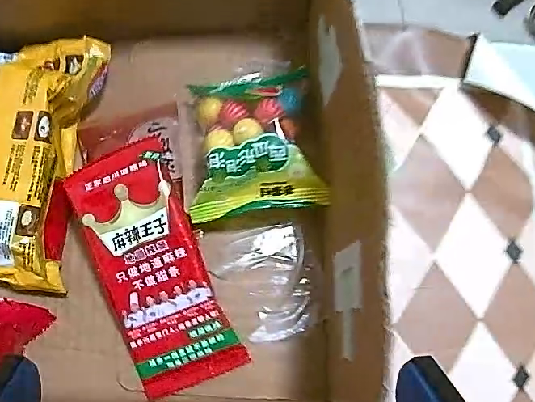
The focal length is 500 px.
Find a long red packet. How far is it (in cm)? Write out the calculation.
Pixel: (156, 259)
Opposite edges: (108, 153), (200, 383)
Size in pixels = √((200 − 108)² + (383 − 153)²) = 248 px
Physical size ≈ 14.2 cm
Depth = focal length × physical size / size in pixels = 500 × 14.2 / 248 = 28.6 cm
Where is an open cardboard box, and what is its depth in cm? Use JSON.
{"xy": [348, 178], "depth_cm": 23.8}
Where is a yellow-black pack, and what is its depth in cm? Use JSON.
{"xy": [10, 169], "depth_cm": 27.5}
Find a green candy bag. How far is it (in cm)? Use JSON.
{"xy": [257, 150], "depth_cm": 26.9}
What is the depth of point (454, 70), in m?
0.322
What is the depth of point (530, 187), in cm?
30.0
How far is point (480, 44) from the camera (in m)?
0.308
